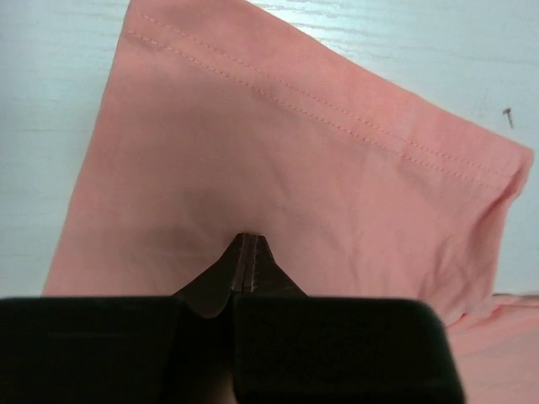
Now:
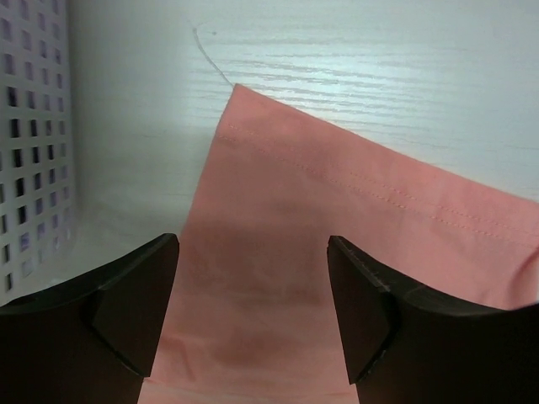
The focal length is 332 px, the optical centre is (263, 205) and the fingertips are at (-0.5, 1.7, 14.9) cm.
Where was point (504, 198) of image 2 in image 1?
[479, 133]
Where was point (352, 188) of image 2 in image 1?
[309, 116]
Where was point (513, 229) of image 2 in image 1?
[483, 169]
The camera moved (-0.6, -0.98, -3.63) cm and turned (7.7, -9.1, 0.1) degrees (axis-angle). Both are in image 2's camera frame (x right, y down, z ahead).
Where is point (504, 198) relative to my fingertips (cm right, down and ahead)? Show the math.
In image 1: (479, 133)
Lens distortion: small
Without the rotation = (479, 133) rotated by (-7.7, 9.1, -0.1) degrees = (557, 172)
Disparity in x = 557 - 504 = 53 px
Pixels from centre = 557 - 263 = 294 px
Depth = (focal length · move right - pixels from centre · move ahead) / disparity = (332 · (-0.6) - 294 · (-3.63)) / 53 = (-199.2 - (-1067.22)) / 53 = 868.02 / 53 = 16.4 cm
Right of the camera ≈ 12.1 cm
Down from the camera ≈ -0.4 cm
From the fingertips = (right, down, depth) - fingertips = (12.1, -0.4, 16.4) - (-0.5, 1.7, 14.9) = (12.6, -2.1, 1.5) cm
Between the fingers? no
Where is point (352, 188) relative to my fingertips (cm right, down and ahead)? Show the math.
In image 1: (309, 116)
Lens distortion: small
Without the rotation = (309, 116) rotated by (-7.7, 9.1, -0.1) degrees = (362, 160)
Disparity in y = 160 - 188 = -28 px
Pixels from centre = 160 - 205 = -45 px
Depth = (focal length · move down - pixels from centre · move ahead) / disparity = (332 · (-0.98) - (-45) · (-3.63)) / (-28) = (-325.36 - 163.35) / (-28) = -488.71 / (-28) = 17.5 cm
Right of the camera = (x - centre x) · depth / focal length = (352 - 263) · 17.5 / 332 = 4.7 cm
Down from the camera = (y - centre y) · depth / focal length = (188 - 205) · 17.5 / 332 = -0.9 cm
From the fingertips = (right, down, depth) - fingertips = (4.7, -0.9, 17.5) - (-0.5, 1.7, 14.9) = (5.2, -2.6, 2.6) cm
Between the fingers? no
